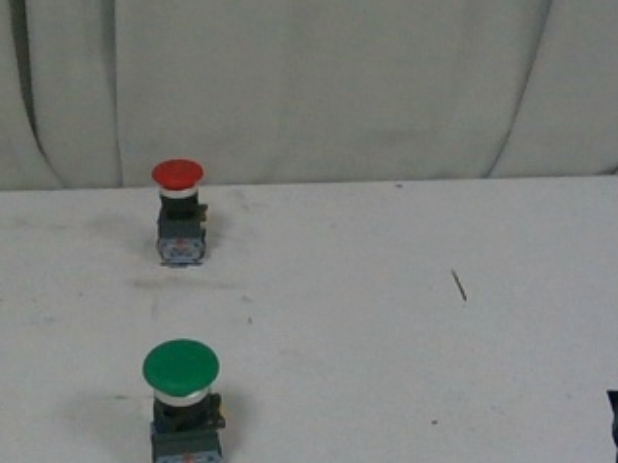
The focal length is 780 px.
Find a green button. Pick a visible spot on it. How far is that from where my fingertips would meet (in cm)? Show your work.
Where the fingertips would meet: pixel (272, 399), depth ~ 10.0 cm
Green button: pixel (181, 366), depth ~ 37.9 cm
Forward = object depth - fingertip depth = 37.9 - 10.0 = 27.9 cm
Right of the fingertips ~ -2.2 cm
Down from the fingertips ~ 4.6 cm
Straight-line distance = sqrt(forward**2 + right**2 + down**2) = sqrt(27.9**2 + (-2.2)**2 + 4.6**2) = 28.4 cm
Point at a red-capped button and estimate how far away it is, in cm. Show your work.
Location: (173, 176)
Edge pixels: (152, 176), (203, 176)
Span in the image = 203 - 152 = 51 px
Real span ~ 3.7 cm
Depth = focal length * real span / span in the image = 780 * 3.7 / 51 = 56.6 cm
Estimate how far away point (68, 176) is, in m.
0.697
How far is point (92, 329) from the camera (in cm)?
53.2
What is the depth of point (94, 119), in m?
0.657
